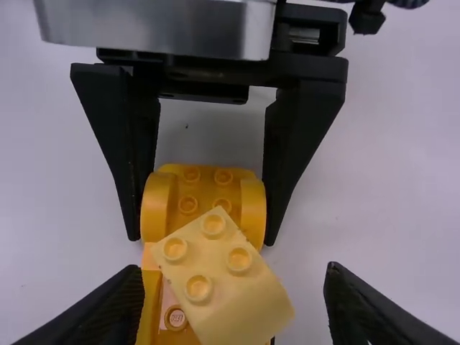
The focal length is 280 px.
Q1. Tell me the up/down offset of the pale yellow block at (230, 291) relative to the end effector's line of sight in the wrist image. Report lengths in millimetres. No need to be exact.
A1. Move 3 mm down.

